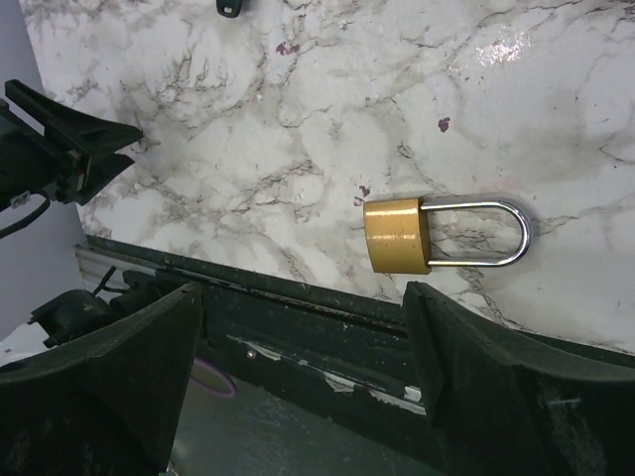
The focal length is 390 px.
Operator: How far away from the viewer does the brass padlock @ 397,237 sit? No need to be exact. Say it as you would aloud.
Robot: twenty-eight centimetres
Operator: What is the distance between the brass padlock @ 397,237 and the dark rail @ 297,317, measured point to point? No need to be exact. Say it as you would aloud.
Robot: seventeen centimetres
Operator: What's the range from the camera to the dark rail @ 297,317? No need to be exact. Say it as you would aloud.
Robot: forty centimetres
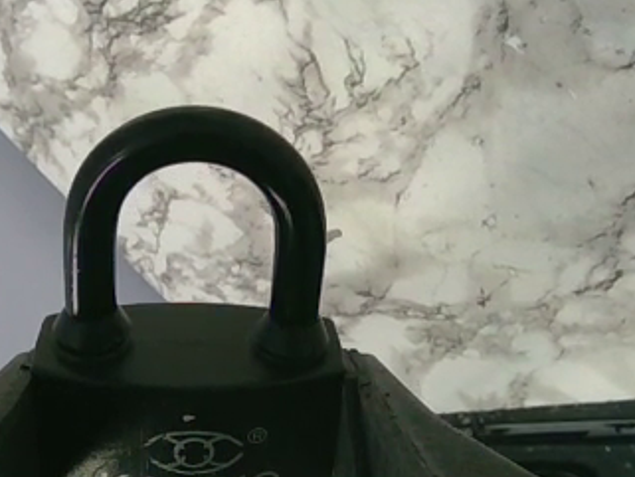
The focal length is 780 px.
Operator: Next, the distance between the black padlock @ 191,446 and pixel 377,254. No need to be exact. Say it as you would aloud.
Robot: thirty-one centimetres
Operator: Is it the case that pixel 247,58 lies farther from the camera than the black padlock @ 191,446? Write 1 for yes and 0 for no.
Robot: 1
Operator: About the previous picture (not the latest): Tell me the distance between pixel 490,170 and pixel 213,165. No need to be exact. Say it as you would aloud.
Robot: twenty-eight centimetres
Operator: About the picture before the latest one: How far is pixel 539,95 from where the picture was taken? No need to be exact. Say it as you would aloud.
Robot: twenty-two centimetres
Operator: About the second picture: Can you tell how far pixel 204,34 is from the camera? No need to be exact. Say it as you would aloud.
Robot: thirty-nine centimetres
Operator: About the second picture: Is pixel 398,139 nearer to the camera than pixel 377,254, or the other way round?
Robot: pixel 398,139
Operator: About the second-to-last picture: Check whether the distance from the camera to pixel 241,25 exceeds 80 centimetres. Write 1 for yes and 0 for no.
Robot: 0
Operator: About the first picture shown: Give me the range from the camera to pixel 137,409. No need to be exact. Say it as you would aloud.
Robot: ten centimetres
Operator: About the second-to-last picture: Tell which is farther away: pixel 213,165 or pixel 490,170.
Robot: pixel 213,165
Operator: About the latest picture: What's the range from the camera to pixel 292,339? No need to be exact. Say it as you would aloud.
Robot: thirteen centimetres
